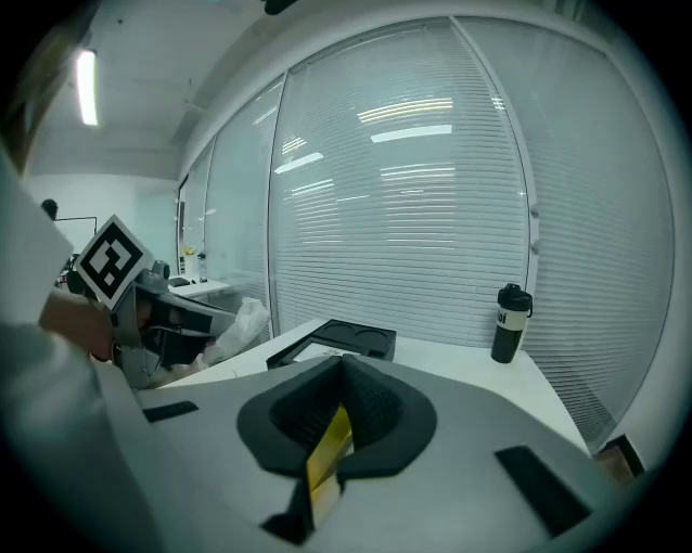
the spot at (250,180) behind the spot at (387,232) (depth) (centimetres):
31.1
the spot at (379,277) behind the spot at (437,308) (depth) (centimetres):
8.1
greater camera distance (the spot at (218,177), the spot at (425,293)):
spot at (218,177)
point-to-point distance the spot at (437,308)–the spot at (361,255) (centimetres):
31.3
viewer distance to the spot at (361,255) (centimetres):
58.0
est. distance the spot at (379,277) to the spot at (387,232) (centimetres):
15.4
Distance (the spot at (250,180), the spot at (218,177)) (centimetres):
59.9
